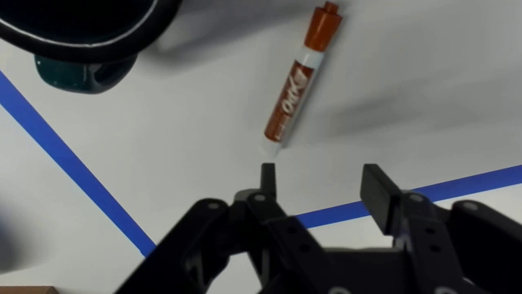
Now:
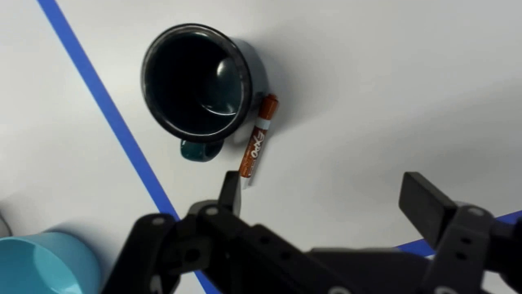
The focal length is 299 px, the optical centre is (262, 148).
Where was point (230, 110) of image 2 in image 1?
out of view
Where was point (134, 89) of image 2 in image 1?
out of view
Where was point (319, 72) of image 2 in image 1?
out of view
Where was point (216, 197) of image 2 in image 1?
[133, 135]
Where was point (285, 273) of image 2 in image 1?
on the gripper
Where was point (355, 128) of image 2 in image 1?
[357, 43]
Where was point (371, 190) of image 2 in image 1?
[359, 134]
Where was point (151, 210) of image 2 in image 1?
[29, 149]
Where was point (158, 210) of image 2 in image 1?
[40, 150]
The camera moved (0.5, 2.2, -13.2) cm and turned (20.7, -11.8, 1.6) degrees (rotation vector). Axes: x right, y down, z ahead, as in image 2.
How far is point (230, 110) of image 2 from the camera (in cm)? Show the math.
Match in image 1: out of view, so can't triangulate
Depth by eye ~ 34.2 cm
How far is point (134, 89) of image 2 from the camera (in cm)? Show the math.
Match in image 1: out of view, so can't triangulate
Depth by eye ~ 37.7 cm
